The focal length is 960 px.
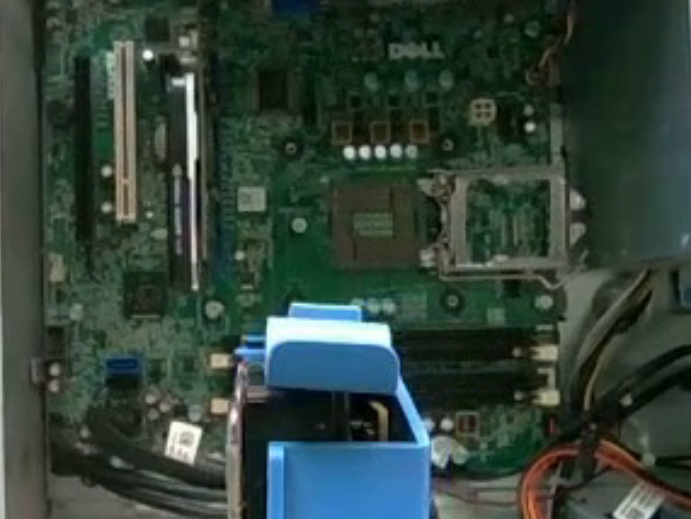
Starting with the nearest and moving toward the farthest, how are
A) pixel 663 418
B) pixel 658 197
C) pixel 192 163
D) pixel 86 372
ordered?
pixel 658 197 < pixel 192 163 < pixel 86 372 < pixel 663 418

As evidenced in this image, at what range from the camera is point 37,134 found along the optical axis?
45.4cm

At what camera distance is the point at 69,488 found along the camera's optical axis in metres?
0.45

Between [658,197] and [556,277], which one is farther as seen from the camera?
[556,277]

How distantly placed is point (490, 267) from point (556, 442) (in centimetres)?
8.5

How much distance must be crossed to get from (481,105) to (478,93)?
13 millimetres

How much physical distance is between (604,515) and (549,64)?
212 mm

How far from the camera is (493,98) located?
1.541ft

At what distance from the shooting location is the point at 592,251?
43.8 cm

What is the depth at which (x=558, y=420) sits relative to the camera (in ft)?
1.50

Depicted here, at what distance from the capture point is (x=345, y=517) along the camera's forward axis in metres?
0.11

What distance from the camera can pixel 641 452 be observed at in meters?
0.47

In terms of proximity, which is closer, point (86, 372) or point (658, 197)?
point (658, 197)

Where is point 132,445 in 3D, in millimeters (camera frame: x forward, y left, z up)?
(384, 87, -76)

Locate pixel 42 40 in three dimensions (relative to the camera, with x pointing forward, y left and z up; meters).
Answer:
(0.455, 0.147, 0.107)

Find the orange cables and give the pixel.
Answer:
(532, 515)

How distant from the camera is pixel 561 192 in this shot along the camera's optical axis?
0.45m

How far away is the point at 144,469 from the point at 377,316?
0.441 ft
